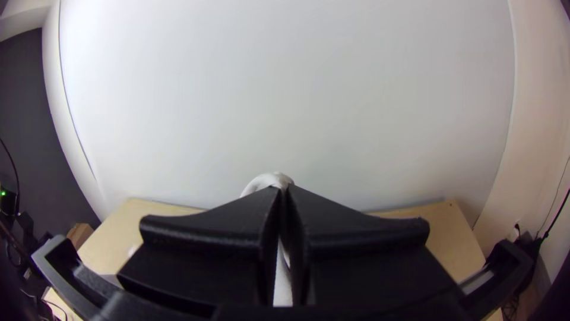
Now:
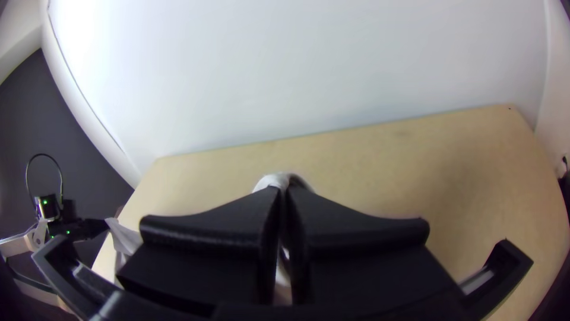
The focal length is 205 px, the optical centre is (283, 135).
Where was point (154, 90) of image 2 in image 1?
[145, 139]
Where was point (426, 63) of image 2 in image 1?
[383, 172]
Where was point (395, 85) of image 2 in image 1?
[355, 186]
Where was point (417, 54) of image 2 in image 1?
[378, 165]
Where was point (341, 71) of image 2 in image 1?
[314, 171]
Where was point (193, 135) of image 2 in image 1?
[173, 189]
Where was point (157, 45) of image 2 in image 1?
[159, 103]
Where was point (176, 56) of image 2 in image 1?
[176, 120]
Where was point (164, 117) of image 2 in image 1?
[148, 165]
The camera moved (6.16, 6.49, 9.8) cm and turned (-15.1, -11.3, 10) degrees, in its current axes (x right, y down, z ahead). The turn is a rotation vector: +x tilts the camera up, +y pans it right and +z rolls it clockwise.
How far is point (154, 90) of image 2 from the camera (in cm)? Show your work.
Match in image 1: (145, 139)
Lens distortion: too large to triangulate
Depth by eye ≈ 52.5 cm
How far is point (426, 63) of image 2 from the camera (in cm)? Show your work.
Match in image 1: (383, 172)
Lens distortion: too large to triangulate
Depth by eye ≈ 31.0 cm
